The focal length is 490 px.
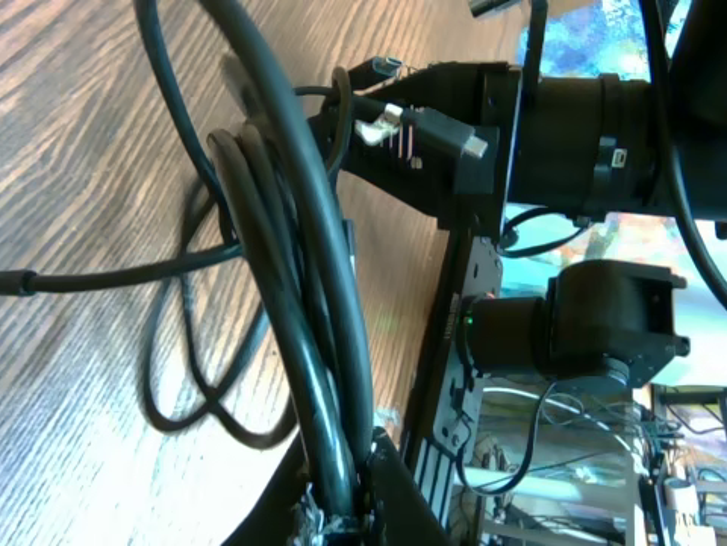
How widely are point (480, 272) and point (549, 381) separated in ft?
0.413

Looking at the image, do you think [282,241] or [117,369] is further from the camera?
[117,369]

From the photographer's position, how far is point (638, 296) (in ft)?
1.072

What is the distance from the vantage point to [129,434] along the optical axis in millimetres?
209

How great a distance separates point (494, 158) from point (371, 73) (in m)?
0.073

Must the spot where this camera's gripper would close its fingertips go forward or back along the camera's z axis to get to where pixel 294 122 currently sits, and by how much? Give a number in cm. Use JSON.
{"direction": "back", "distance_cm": 1.9}

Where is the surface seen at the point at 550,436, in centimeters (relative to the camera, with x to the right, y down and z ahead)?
(50.9, 44.3, 134.5)

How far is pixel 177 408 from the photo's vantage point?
8.98 inches

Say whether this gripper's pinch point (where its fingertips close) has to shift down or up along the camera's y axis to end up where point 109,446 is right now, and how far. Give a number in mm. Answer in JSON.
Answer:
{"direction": "down", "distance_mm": 38}

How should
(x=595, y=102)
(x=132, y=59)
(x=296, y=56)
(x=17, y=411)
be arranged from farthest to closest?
1. (x=296, y=56)
2. (x=132, y=59)
3. (x=595, y=102)
4. (x=17, y=411)

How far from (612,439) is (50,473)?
4.345 feet

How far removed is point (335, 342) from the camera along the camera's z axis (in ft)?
0.259

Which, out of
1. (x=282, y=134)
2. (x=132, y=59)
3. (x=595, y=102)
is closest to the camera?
(x=282, y=134)

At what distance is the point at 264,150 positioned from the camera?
0.081 metres

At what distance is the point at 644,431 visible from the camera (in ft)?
4.014

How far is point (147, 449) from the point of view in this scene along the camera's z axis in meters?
0.214

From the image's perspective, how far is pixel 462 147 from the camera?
0.200 metres

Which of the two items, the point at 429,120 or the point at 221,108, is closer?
the point at 429,120

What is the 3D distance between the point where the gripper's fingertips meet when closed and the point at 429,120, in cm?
14.8

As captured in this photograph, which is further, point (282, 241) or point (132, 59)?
point (132, 59)

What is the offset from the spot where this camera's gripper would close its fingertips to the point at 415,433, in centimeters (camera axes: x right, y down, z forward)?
(4.2, 8.6, 27.4)

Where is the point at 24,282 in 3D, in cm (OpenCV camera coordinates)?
(-12.4, 0.4, 17.6)

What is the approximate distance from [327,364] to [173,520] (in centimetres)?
19.1

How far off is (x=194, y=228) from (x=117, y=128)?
0.057 metres

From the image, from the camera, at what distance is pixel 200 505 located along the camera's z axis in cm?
23.2

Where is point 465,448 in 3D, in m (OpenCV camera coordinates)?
(0.080, 0.137, 0.387)

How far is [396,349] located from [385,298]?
4.1 cm
